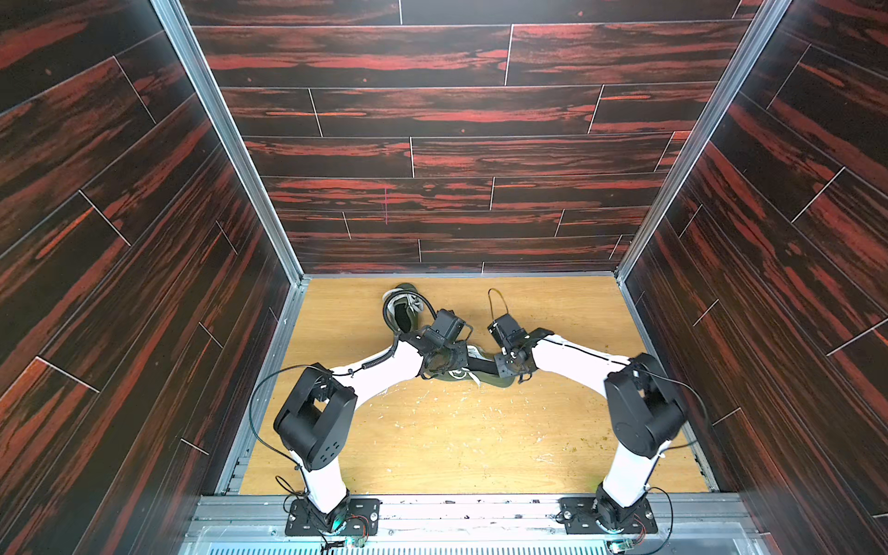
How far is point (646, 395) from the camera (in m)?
0.538
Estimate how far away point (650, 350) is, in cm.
108.2
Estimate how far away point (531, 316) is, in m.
1.112
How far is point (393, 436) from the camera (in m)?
0.871
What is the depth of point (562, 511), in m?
0.753
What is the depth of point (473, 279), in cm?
122.7
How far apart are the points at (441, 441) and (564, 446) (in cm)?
30.9
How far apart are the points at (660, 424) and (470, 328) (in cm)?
38.0
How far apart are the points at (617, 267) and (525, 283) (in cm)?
35.0
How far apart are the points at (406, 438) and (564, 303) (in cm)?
67.7
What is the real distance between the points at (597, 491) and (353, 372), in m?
0.546
